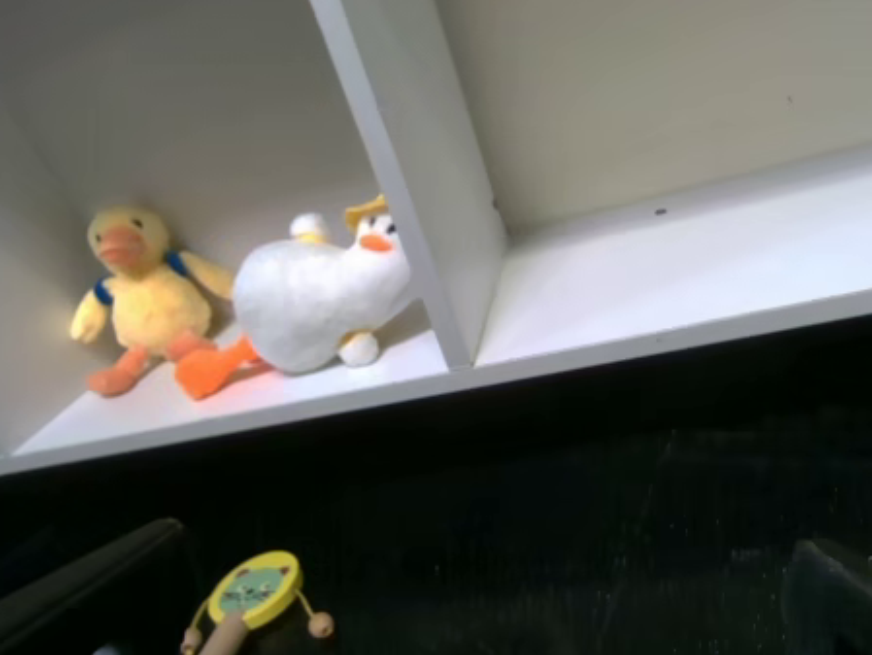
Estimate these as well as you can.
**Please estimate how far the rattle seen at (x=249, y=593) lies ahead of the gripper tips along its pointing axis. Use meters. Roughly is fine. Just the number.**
0.15

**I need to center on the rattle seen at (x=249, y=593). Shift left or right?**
left

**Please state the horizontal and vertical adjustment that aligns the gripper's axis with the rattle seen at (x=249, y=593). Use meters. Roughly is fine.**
left 0.13, down 0.20

